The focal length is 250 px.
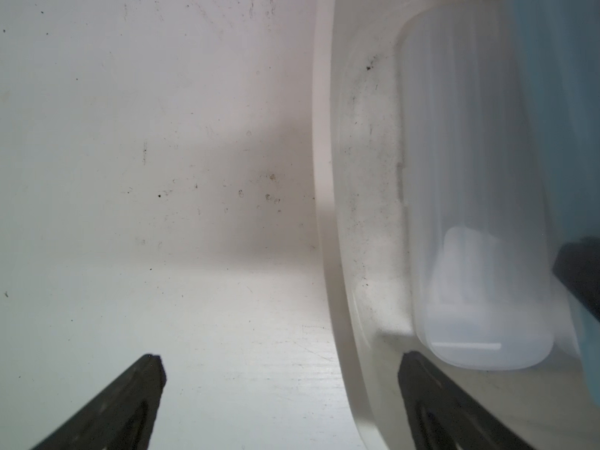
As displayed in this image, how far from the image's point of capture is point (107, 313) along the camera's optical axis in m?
0.195

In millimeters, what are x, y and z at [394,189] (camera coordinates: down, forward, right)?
(-24, 187, 67)

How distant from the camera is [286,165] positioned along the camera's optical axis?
19.2 centimetres

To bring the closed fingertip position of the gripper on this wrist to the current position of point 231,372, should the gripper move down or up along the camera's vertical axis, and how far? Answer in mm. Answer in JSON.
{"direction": "down", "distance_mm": 56}

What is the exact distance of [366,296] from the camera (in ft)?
0.613

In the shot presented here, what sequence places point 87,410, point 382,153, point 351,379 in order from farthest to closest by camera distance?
1. point 382,153
2. point 351,379
3. point 87,410

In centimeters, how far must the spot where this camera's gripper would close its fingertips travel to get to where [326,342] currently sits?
10.1

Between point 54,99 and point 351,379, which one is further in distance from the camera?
point 54,99

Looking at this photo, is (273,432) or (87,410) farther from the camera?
(273,432)

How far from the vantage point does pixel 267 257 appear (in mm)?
191

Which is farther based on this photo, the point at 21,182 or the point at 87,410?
the point at 21,182

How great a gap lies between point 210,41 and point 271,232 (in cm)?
15.3

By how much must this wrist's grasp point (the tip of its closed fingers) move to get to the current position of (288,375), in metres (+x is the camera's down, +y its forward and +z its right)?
(0.056, 0.093, -0.003)

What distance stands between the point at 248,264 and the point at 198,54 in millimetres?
164

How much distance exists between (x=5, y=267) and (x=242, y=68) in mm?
256

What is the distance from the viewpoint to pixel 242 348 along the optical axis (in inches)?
7.49

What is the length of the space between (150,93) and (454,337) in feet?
0.947

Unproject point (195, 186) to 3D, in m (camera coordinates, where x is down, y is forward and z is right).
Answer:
(-0.029, 0.195, -0.084)

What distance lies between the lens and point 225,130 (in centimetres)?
19.5

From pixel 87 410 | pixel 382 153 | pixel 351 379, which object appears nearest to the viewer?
pixel 87 410

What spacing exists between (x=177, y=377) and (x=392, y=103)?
0.254m

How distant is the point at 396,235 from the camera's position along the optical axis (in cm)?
18.6

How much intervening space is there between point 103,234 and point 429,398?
0.777 ft

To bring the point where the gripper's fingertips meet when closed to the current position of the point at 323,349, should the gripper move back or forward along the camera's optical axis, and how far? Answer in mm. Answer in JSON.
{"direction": "forward", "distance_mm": 93}

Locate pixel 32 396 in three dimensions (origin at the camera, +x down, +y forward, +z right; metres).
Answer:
(0.134, 0.196, -0.223)

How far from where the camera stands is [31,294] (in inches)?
7.79

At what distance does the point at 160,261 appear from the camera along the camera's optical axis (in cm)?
19.4
